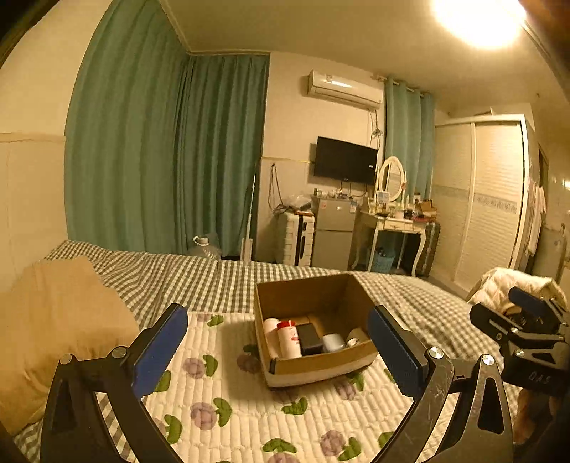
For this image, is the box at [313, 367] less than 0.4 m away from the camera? Yes
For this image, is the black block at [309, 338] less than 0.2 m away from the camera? No
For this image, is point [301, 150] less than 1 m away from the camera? No
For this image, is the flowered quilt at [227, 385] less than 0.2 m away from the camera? No
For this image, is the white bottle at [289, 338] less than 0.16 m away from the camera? No
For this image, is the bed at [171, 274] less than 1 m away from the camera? Yes
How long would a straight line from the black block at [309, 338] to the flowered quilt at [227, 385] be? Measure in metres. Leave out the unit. 0.169
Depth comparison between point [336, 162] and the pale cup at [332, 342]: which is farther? point [336, 162]
